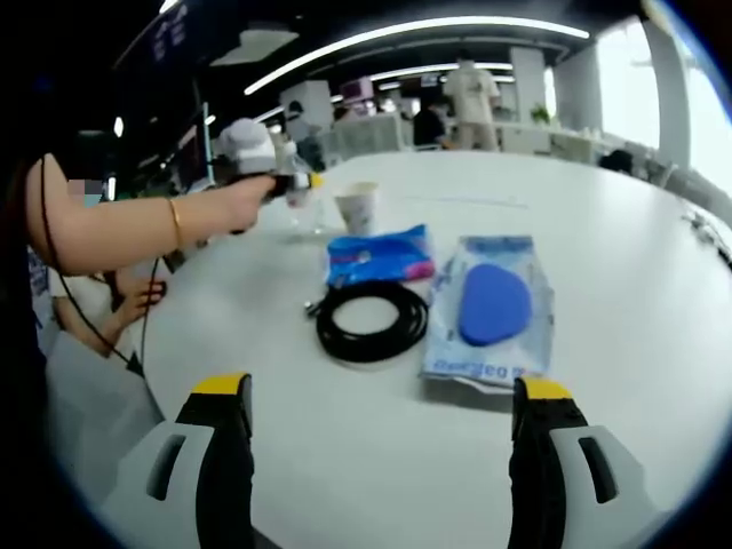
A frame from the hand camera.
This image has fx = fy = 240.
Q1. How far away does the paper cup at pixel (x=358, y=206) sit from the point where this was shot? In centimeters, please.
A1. The paper cup at pixel (x=358, y=206) sits about 34.0 centimeters away.

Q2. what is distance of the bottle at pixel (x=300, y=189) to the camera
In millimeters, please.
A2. I'd estimate 331 millimeters.

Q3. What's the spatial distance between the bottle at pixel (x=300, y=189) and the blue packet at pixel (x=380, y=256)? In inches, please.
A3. Approximately 6.2 inches.

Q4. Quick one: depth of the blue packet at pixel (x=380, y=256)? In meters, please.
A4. The depth is 0.308 meters.

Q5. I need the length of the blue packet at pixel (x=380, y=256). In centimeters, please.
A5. around 12.8 centimeters

